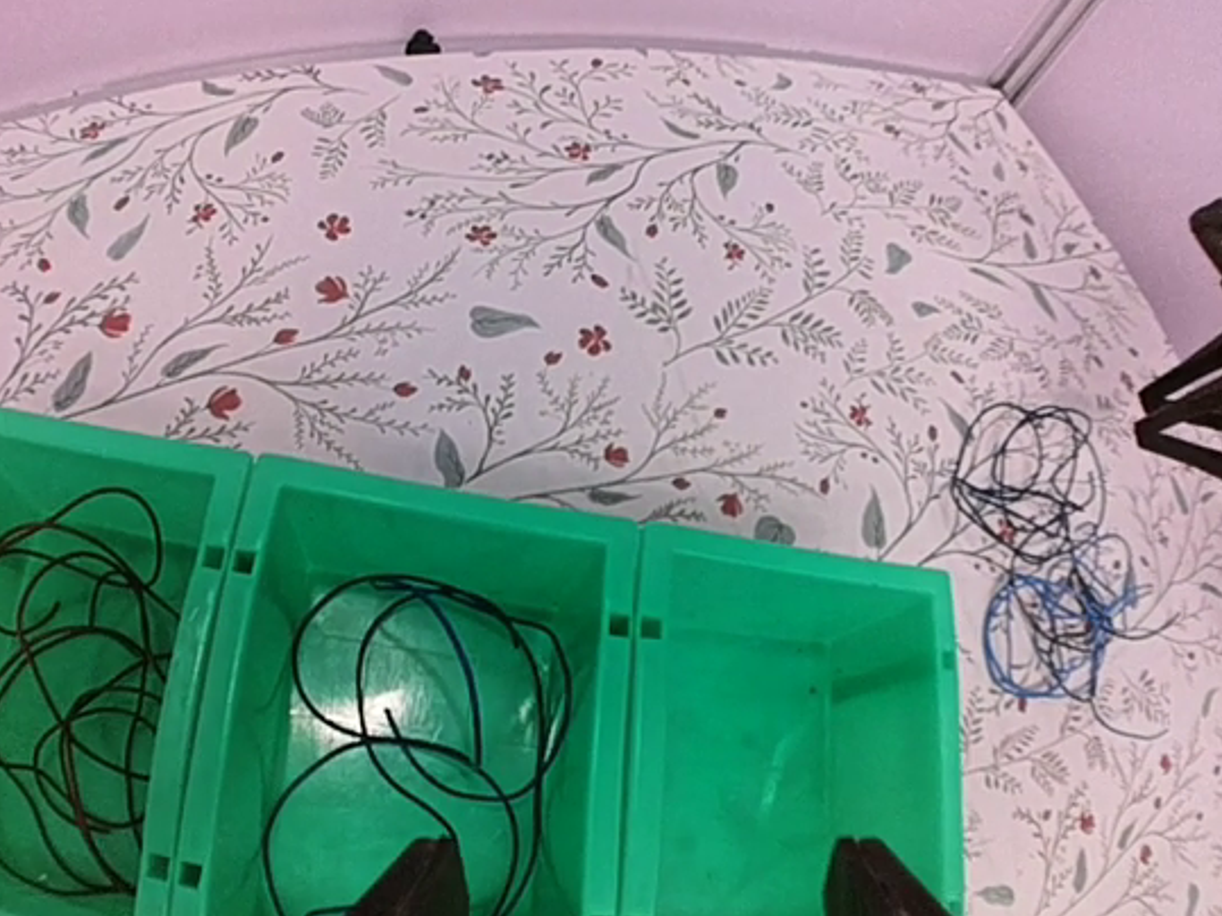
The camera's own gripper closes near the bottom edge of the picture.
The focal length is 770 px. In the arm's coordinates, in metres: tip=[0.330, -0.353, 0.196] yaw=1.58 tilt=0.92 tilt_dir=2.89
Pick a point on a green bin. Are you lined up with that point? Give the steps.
Green bin: pixel (3, 470)
Going straight down, the gripper lands at: (485, 838)
Error right in the picture ≈ -0.181 m
Error up in the picture ≈ 0.096 m
Picture right, in the arm's axes = (cos(yaw), sin(yaw)) = (cos(1.58), sin(1.58)) = (-0.009, 1.000)
Picture up, in the arm's axes = (-sin(yaw), cos(yaw)) = (-1.000, -0.009)
Move = error right · picture right + error up · picture up = -0.181 · (-0.009, 1.000) + 0.096 · (-1.000, -0.009) = (-0.094, -0.182) m
Target = tip + move = (0.330, -0.353) + (-0.094, -0.182) = (0.236, -0.535) m
Distance to move = √((-0.094)² + (-0.182)²) = 0.205 m
Lined up (within 0.02 m)? 0.205 ≥ 0.02, so no
